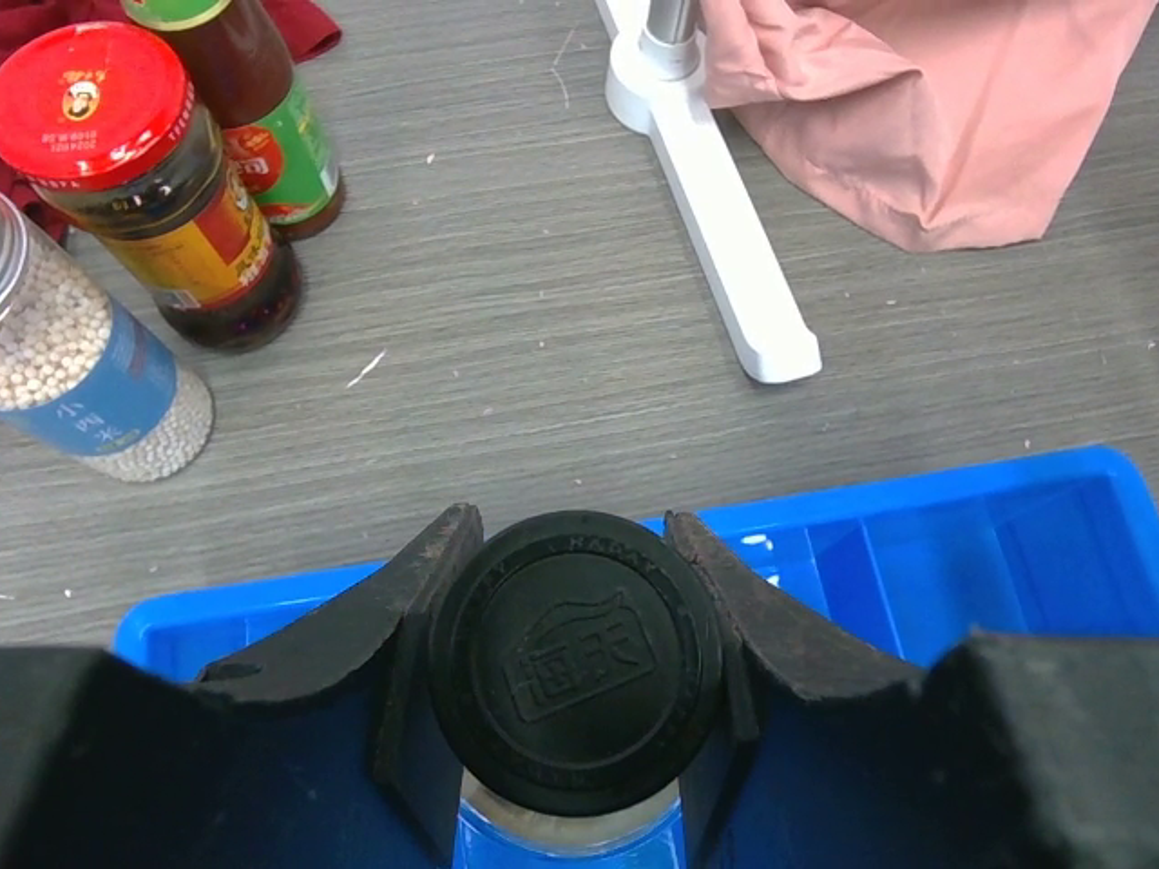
the red-capped jar at (98, 125) width (real) - 58 millimetres
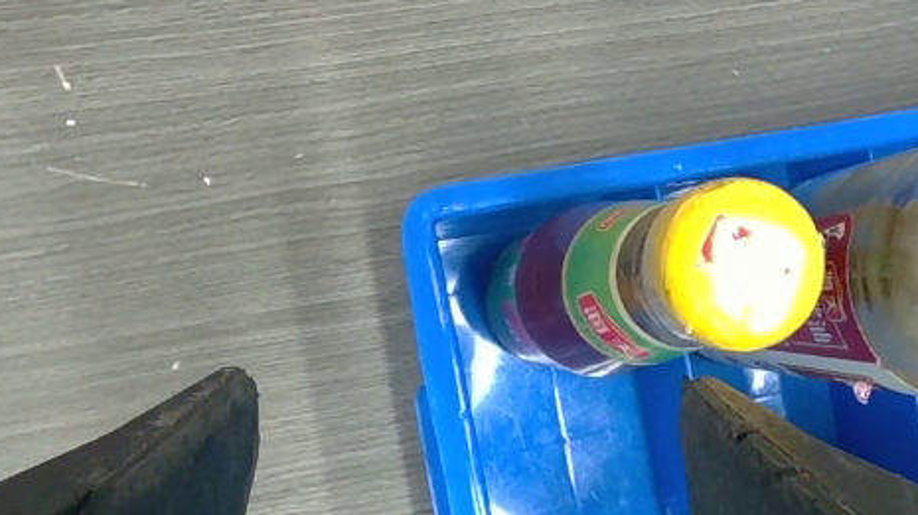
the yellow cap width (real) - 32 millimetres
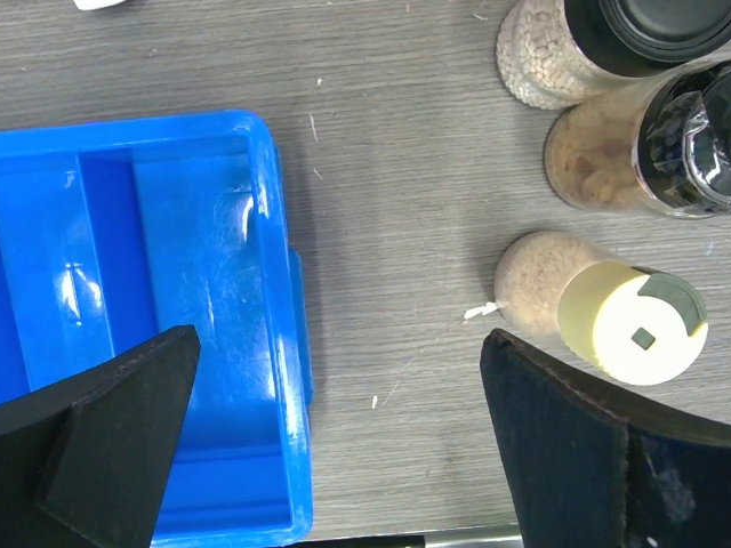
the bottle at (624, 313) width (real) - 47 millimetres
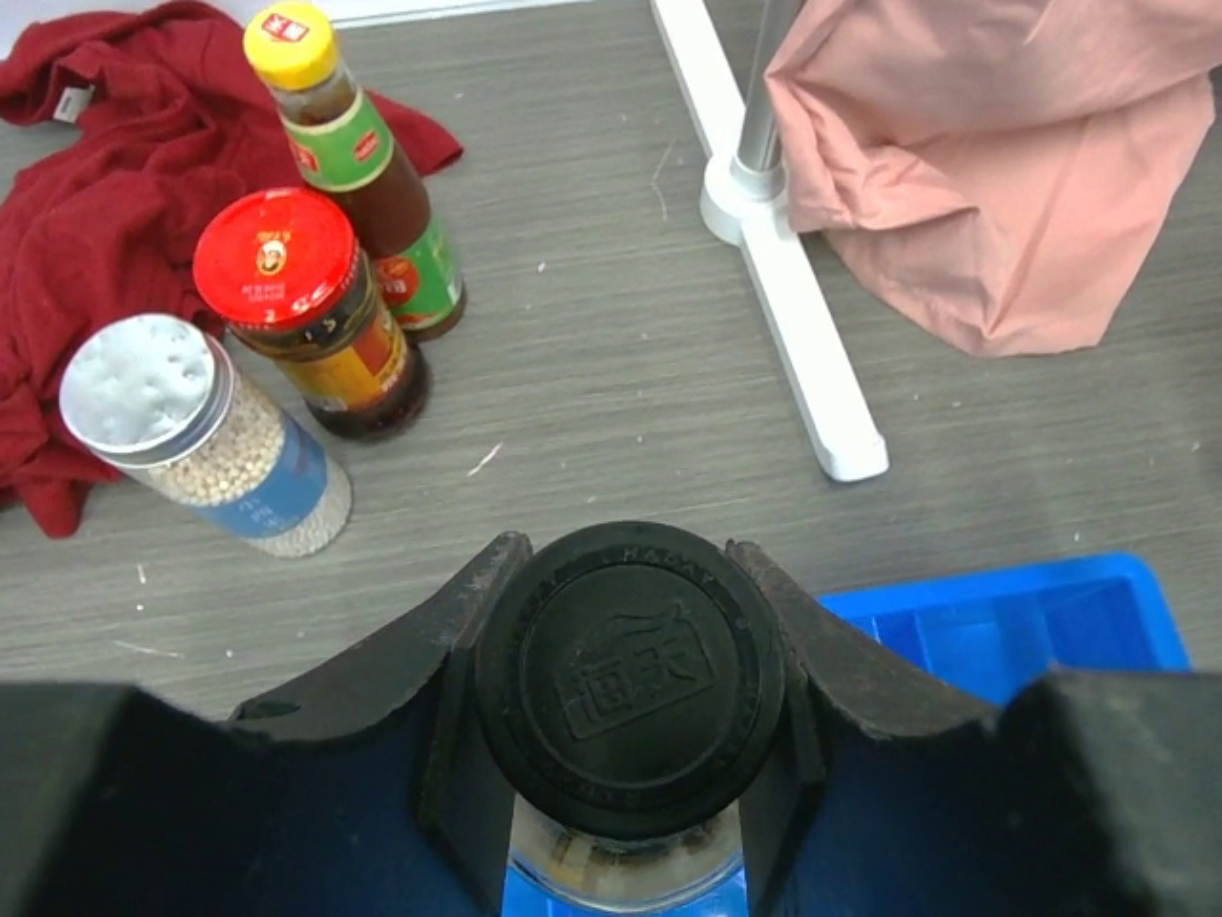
the black cap at (629, 654) width (real) - 34 millimetres
